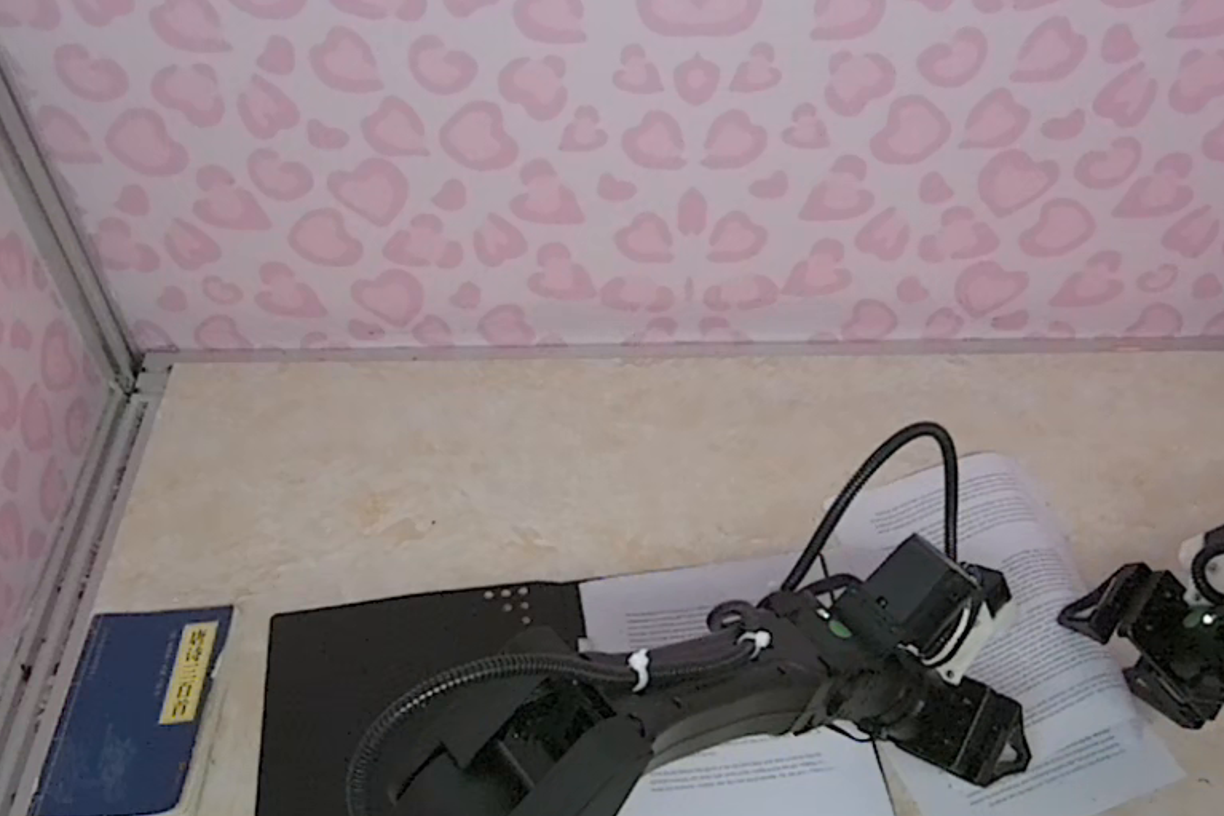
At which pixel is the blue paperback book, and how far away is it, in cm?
(133, 722), 95.6 cm
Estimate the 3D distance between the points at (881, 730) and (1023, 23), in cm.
59.6
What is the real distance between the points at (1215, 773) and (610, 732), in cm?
60.9
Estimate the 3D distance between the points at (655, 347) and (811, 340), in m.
0.166
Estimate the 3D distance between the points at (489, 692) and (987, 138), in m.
0.744
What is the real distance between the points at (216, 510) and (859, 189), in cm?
67.5
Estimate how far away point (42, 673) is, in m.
1.030
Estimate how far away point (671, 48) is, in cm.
101.4
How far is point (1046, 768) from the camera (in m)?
0.928
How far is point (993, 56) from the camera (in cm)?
102.0
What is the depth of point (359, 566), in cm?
106.9
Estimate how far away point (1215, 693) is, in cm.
88.8
